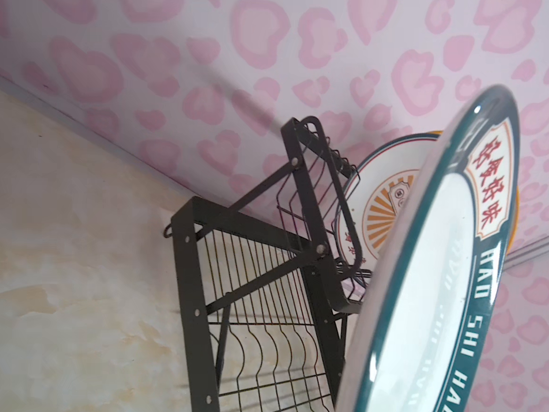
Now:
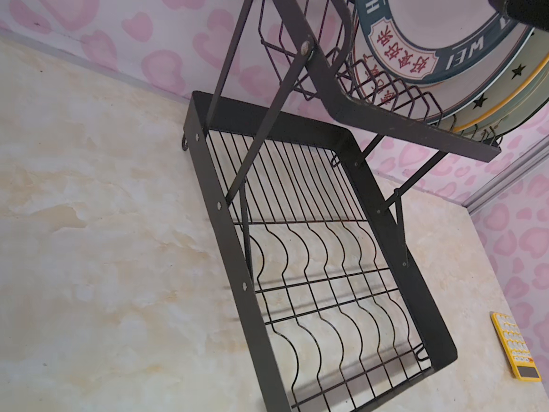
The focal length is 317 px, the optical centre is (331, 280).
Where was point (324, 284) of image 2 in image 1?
[271, 388]
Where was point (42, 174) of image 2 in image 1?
[19, 249]
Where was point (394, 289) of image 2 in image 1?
[327, 394]
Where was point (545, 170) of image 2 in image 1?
hidden
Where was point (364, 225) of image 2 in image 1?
[311, 329]
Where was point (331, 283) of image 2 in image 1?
[276, 387]
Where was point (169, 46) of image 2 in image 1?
[173, 140]
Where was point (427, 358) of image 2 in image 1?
out of view
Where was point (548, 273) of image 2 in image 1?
hidden
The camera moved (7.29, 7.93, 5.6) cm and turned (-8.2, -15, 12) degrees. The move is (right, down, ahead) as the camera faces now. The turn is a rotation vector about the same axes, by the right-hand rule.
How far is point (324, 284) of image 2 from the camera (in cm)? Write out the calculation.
Same point in image 1: (271, 388)
Lens distortion: small, but non-square pixels can throw off triangulation
Estimated depth ≈ 44.4 cm
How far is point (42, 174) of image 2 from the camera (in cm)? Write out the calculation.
Same point in image 1: (19, 249)
Lens distortion: small, but non-square pixels can throw off triangulation
Estimated depth ≈ 32.3 cm
